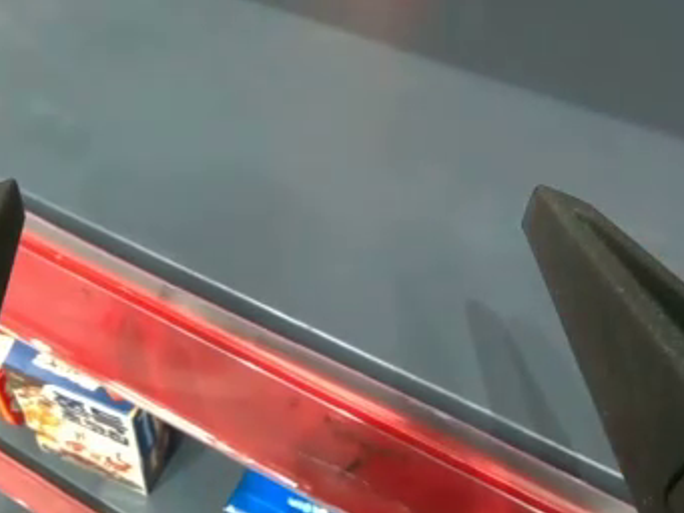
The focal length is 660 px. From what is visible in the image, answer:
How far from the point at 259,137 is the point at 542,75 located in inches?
4.25

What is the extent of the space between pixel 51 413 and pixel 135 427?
80 millimetres

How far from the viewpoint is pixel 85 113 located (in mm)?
205

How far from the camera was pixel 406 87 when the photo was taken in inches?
9.26

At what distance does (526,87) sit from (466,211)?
6.6 centimetres

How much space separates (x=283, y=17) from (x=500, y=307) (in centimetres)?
14.1

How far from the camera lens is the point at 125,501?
50.4 centimetres

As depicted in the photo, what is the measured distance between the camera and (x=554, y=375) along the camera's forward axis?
176mm

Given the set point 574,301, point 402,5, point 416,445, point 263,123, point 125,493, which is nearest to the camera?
point 574,301

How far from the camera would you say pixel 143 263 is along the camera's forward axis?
0.175 metres

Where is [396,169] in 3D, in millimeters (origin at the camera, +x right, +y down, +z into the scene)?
(16, -27, 211)

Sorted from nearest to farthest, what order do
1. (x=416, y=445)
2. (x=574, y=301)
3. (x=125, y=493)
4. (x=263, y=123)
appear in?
(x=574, y=301), (x=416, y=445), (x=263, y=123), (x=125, y=493)

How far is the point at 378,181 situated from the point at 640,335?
11.7 cm

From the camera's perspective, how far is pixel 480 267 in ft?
0.632

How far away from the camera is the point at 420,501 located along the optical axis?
0.562ft

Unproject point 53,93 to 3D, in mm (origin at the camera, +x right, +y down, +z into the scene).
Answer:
(-97, -55, 207)

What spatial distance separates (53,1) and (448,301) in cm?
18.3

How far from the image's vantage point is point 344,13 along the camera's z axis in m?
0.256

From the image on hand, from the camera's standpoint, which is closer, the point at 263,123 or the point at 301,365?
the point at 301,365

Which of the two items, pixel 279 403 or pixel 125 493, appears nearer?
pixel 279 403

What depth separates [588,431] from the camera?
168 millimetres

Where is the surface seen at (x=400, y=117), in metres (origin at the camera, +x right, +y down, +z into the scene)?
(0.019, -0.047, 0.226)

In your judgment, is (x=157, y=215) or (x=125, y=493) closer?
(x=157, y=215)
